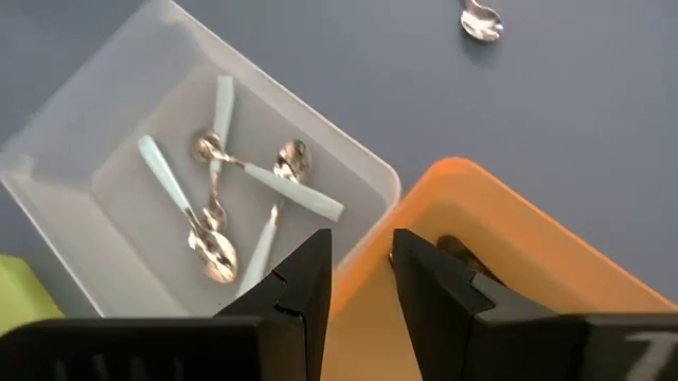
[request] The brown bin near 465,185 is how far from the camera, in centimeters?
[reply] 21.6 centimeters
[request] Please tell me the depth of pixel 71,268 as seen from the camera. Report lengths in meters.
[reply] 0.221 meters
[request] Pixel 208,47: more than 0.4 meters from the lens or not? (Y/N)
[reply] N
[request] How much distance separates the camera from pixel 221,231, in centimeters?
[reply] 27.6 centimeters
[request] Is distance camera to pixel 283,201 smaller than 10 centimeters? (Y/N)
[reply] N
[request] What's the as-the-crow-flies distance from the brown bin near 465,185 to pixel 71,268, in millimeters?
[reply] 260 millimeters
